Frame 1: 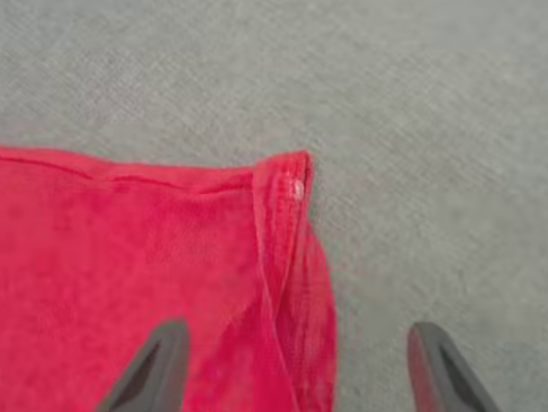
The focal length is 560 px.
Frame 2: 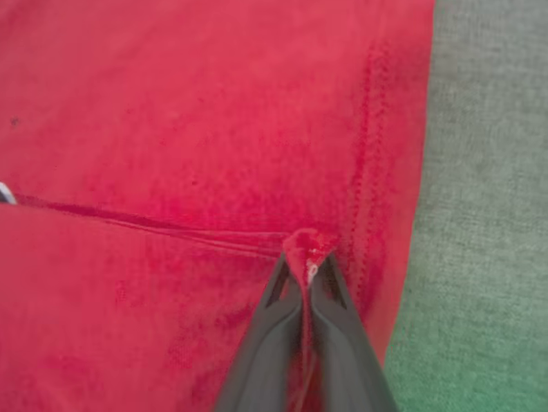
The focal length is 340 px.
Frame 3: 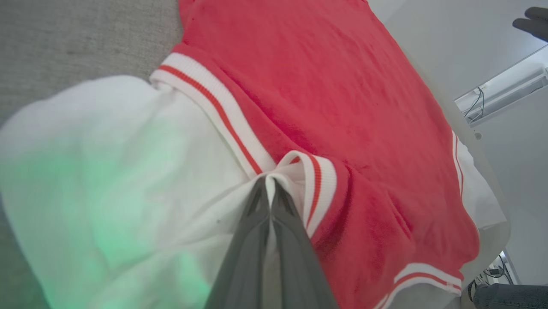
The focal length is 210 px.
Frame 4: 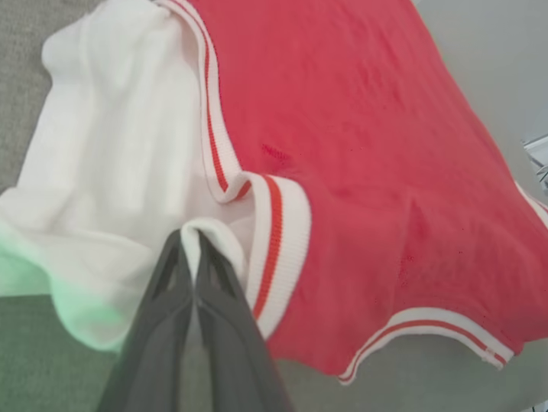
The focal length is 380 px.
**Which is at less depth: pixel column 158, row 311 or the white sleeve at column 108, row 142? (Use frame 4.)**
pixel column 158, row 311

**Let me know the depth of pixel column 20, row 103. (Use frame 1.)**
~23.4 centimeters

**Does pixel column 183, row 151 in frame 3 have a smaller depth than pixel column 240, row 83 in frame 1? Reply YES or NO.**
YES

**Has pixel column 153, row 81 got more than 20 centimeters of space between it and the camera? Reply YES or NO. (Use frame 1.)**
YES

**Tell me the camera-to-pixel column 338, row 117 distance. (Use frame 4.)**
~21.4 centimeters

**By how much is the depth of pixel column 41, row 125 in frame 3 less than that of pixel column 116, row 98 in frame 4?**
4.5 centimeters

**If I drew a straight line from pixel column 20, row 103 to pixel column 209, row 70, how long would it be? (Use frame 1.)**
~7.9 centimeters

